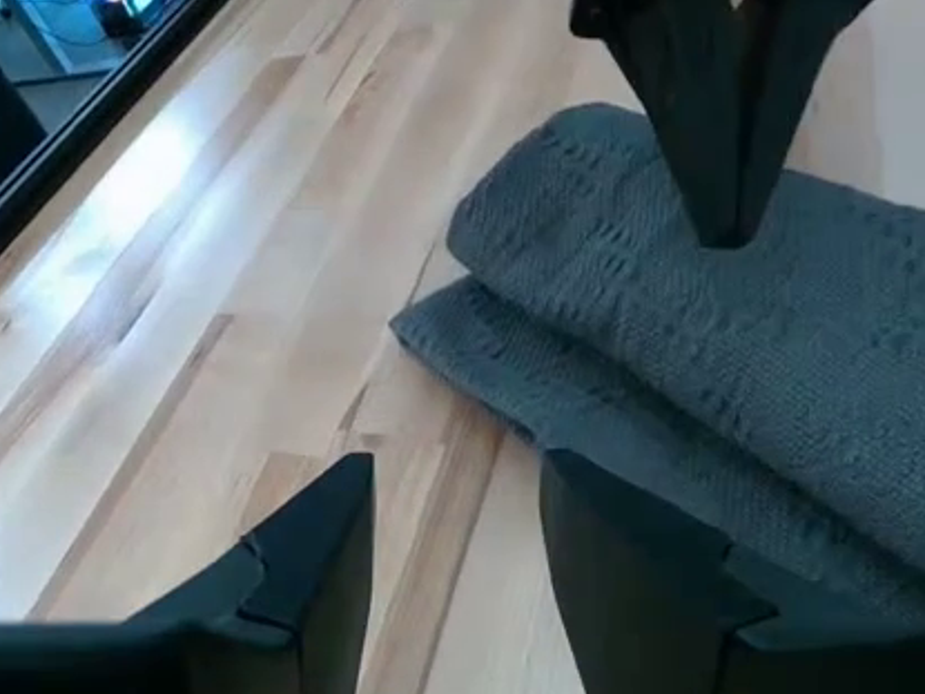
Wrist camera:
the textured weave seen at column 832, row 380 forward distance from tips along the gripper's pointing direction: 7 centimetres
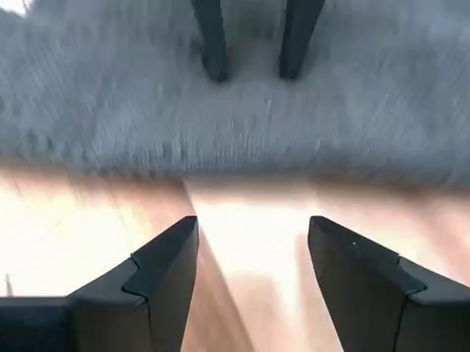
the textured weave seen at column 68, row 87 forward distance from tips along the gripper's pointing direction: 5 centimetres
